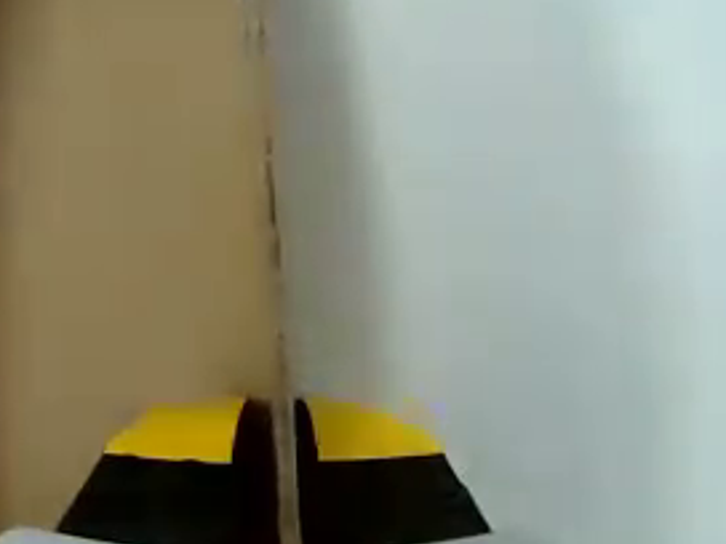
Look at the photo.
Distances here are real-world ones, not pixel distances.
For the log: distance between the spot at pixel [631, 281] and the spot at pixel [681, 334]? Tell me briefly.
Around 1.0 inches, point to point.
Which one is deeper in the image, the spot at pixel [631, 281] or the spot at pixel [14, 318]? Tell me briefly.
The spot at pixel [631, 281] is farther.
Is the gap between the camera and the spot at pixel [617, 209] smaller than 10 inches?
Yes.
How much distance separates the camera from the spot at pixel [332, 292]? Tell me briefly.
The spot at pixel [332, 292] sits about 5.5 inches away.
Taking depth into account, what's the distance between the spot at pixel [332, 292] and the spot at pixel [100, 150]? Tell me briefly.
They're about 2.8 inches apart.
At what distance from the camera does the spot at pixel [681, 334] appear? Tell me briefly.
Its depth is about 5.8 inches.
